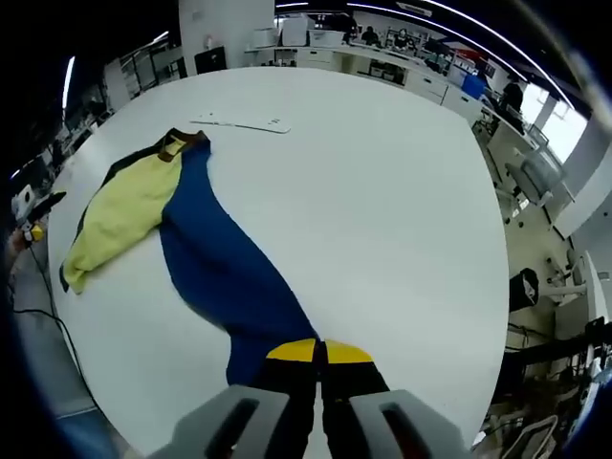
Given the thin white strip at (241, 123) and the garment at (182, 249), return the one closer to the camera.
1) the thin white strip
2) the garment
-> 2
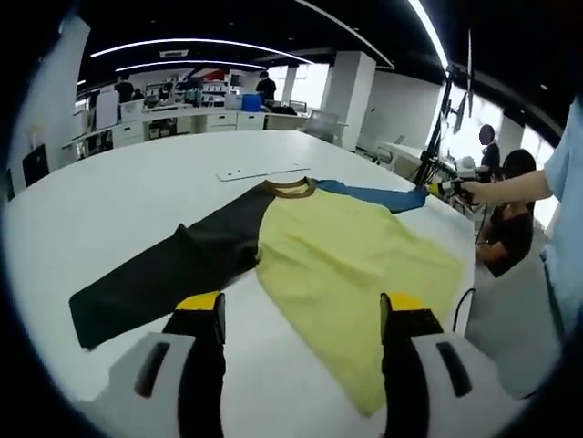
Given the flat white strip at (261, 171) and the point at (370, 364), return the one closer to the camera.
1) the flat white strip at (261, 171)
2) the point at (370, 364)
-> 2
